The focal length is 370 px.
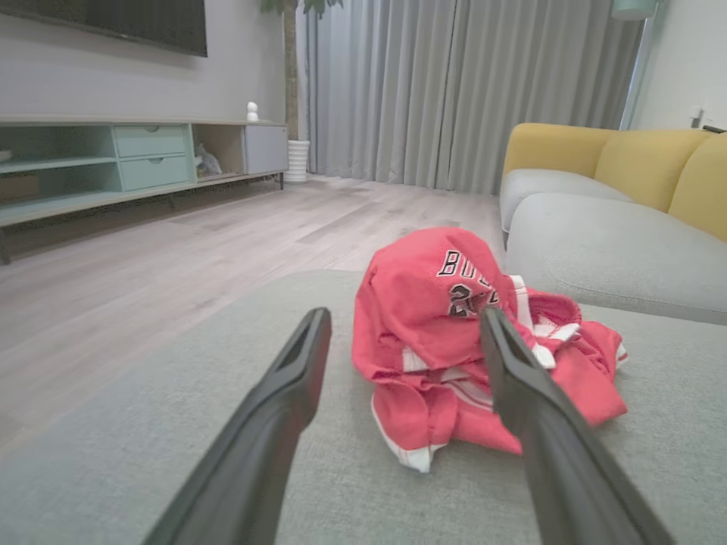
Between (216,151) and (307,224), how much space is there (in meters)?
0.950

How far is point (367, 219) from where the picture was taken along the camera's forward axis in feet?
7.536

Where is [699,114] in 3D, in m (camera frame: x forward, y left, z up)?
(1.748, -1.757, 0.839)

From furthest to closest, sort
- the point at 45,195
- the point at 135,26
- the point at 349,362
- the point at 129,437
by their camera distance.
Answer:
the point at 135,26, the point at 45,195, the point at 349,362, the point at 129,437

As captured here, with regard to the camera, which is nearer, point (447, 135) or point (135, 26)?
point (135, 26)

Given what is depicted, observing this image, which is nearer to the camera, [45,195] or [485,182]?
[45,195]

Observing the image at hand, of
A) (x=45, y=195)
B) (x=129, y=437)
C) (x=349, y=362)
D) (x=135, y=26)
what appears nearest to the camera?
(x=129, y=437)

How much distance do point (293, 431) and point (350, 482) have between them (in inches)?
6.18

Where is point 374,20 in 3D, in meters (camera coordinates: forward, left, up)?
(3.363, -0.103, 2.254)

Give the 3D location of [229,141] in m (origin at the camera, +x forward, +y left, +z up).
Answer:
(2.514, 0.857, 0.840)

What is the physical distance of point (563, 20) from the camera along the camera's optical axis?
9.510 ft

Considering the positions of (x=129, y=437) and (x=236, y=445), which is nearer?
(x=236, y=445)

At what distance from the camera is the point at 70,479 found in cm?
22.0

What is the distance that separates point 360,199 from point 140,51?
1.542 metres

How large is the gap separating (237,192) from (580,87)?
2.931 m

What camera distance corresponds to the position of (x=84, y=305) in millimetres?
1183

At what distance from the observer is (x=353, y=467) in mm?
215

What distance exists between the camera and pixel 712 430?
0.221 meters

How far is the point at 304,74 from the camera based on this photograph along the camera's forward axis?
3687 mm

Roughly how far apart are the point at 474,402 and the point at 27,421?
2.990ft

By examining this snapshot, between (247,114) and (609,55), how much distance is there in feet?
9.691

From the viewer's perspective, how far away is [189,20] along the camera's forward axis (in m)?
2.264

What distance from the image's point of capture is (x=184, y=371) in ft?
1.026
